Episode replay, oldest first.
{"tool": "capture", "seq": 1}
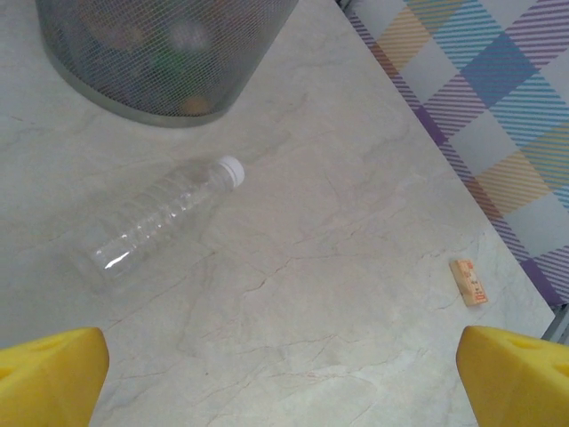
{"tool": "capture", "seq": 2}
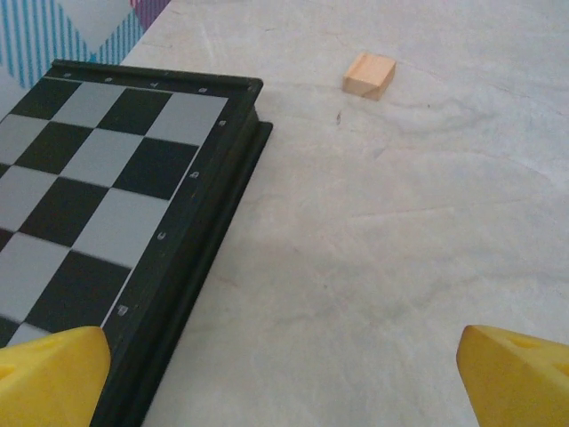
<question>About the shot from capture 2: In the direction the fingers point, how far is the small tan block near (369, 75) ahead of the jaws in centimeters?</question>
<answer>20.5 cm.</answer>
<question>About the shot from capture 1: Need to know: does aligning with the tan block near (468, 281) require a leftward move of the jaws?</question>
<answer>No.</answer>
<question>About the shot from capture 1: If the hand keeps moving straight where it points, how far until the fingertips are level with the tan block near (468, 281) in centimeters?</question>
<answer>30.0 cm.</answer>
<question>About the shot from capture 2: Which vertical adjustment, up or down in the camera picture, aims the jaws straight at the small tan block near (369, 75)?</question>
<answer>Up.</answer>
